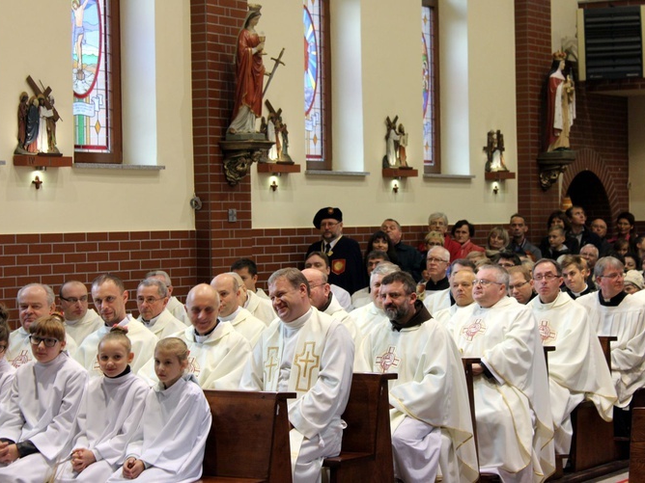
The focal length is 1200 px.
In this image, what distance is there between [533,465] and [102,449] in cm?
298

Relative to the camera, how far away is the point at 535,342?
7920mm

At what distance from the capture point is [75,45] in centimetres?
1115

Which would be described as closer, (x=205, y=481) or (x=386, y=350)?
(x=205, y=481)

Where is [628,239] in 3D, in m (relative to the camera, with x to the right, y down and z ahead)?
(4.27, -0.03, 16.68)

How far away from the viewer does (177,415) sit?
611 centimetres

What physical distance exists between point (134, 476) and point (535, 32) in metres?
12.2

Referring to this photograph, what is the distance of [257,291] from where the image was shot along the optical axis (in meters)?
10.9

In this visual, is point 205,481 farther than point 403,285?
No

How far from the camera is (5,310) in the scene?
7.69 metres

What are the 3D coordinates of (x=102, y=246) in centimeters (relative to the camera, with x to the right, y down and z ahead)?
(-202, 4, 1104)

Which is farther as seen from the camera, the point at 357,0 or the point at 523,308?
the point at 357,0

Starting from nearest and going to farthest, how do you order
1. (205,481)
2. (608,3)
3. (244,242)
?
1. (205,481)
2. (244,242)
3. (608,3)

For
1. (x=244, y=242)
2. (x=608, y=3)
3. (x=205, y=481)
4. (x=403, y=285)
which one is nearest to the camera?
(x=205, y=481)

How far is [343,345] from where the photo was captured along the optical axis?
21.7 ft

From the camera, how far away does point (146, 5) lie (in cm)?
1158

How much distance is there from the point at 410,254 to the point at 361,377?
6240 mm

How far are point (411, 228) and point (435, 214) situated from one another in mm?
520

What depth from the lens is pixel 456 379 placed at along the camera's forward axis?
7.17 meters

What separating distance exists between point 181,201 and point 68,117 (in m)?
1.63

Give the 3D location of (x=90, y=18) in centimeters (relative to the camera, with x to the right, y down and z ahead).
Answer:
(-220, -211, 1137)

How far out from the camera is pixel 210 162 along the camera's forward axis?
39.0 feet

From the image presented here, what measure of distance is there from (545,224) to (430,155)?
2.19 m
